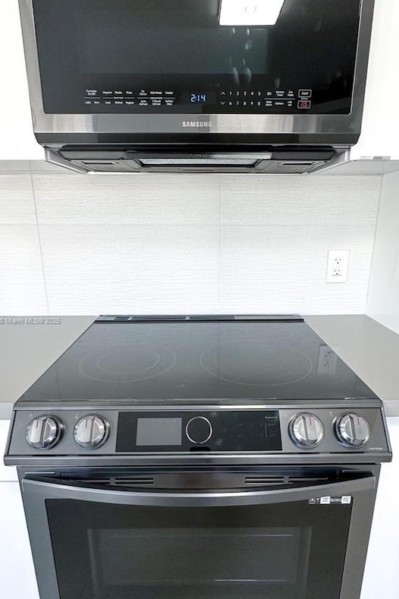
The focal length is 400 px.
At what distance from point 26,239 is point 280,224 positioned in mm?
839

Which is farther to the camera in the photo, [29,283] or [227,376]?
[29,283]

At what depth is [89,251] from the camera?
4.39 feet

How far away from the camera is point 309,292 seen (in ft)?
4.53

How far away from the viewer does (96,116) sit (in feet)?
2.84

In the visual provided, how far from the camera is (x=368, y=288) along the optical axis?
4.55ft

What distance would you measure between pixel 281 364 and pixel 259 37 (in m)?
0.73

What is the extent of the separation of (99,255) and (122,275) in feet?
0.33

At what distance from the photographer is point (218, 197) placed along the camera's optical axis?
1.30 m

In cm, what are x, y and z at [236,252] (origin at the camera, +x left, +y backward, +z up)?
(-12, -134, 16)

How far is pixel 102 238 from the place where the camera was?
1327 millimetres

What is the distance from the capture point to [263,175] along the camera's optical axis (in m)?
1.28

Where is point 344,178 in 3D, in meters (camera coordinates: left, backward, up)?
(-0.47, -1.29, 0.39)

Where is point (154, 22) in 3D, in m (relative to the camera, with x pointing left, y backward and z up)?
(0.09, -0.82, 0.55)

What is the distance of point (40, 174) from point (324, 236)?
935 mm

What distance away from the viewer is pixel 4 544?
0.92m

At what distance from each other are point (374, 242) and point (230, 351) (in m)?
0.65

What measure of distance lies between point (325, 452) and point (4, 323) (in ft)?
3.63

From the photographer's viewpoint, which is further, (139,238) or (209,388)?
(139,238)

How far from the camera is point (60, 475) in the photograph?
811 mm

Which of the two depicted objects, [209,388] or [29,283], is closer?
[209,388]
